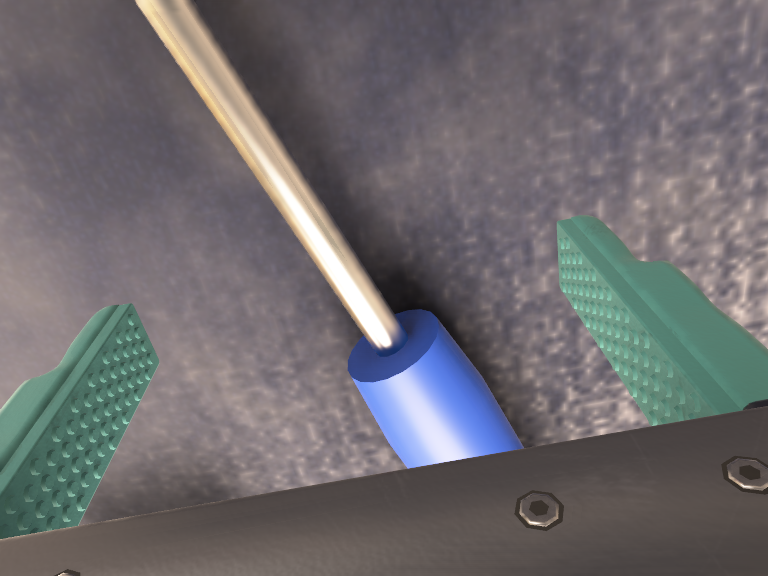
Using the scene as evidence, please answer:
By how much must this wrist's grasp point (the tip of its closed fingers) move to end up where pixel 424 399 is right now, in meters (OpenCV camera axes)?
(0.022, 0.033, 0.024)

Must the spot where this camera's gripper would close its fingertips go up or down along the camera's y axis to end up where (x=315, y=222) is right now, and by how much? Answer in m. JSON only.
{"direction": "up", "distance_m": 0.020}

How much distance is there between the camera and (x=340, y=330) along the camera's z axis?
0.208 m

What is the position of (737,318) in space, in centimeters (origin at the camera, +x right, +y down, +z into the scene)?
(13.1, 1.1, 21.3)

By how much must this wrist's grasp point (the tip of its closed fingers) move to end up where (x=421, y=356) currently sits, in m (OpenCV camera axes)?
(0.021, 0.019, 0.021)

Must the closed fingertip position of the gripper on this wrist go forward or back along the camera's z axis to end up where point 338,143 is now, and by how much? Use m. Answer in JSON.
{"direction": "forward", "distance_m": 0.023}

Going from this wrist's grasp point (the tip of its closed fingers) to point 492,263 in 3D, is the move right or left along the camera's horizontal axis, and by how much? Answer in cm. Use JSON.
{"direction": "right", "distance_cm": 4.7}

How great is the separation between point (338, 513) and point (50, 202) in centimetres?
16.3

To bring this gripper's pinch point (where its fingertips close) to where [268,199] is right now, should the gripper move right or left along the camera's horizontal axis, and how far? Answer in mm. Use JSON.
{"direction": "left", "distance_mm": 27}

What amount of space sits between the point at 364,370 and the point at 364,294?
0.027 metres

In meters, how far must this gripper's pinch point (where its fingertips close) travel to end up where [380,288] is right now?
0.048

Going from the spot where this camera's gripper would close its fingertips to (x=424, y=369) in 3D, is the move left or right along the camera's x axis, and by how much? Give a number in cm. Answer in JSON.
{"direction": "right", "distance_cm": 2.2}

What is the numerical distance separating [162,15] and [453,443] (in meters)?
0.144

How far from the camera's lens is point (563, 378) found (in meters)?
0.223

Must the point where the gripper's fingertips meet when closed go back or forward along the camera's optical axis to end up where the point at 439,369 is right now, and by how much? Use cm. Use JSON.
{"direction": "forward", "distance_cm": 2.5}

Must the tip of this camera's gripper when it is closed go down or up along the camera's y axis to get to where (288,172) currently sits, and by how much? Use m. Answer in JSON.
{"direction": "up", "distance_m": 0.033}

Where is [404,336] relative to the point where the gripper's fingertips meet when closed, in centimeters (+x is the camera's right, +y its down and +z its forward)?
(1.6, 1.4, 3.1)

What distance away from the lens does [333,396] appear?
0.222 metres

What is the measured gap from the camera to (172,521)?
2.56 inches

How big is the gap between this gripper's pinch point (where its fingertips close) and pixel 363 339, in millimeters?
50
